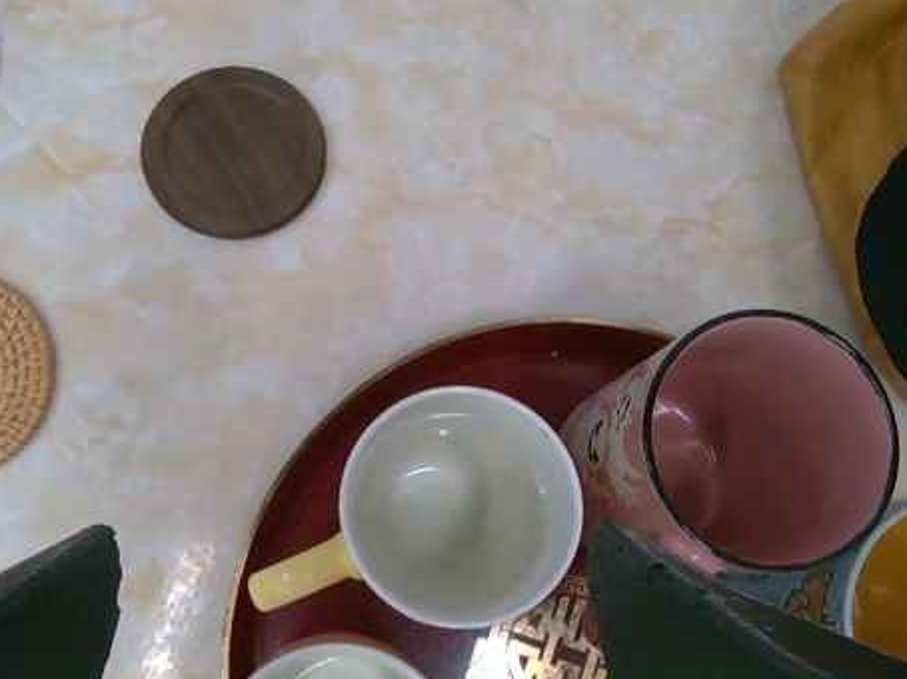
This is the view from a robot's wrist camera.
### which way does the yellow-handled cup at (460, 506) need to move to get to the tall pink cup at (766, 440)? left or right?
Right

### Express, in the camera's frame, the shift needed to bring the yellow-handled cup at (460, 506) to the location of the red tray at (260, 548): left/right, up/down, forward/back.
Left: 8.6 cm; down: 1.8 cm; forward: 0.3 cm

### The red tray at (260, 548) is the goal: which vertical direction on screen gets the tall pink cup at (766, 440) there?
Down

